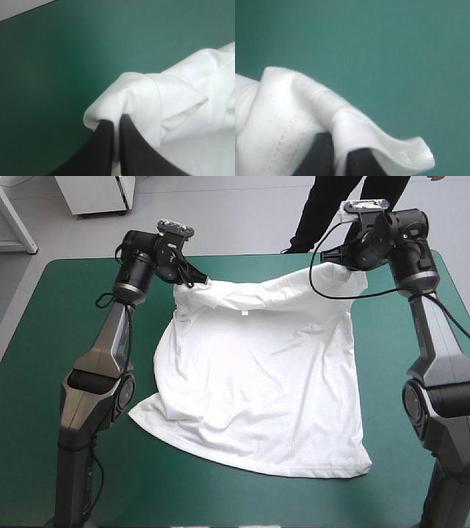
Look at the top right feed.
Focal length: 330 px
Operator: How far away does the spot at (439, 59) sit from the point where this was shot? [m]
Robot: 0.360
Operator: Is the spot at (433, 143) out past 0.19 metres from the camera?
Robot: yes
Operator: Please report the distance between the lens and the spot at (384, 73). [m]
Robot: 0.353
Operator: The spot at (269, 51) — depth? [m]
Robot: 0.352
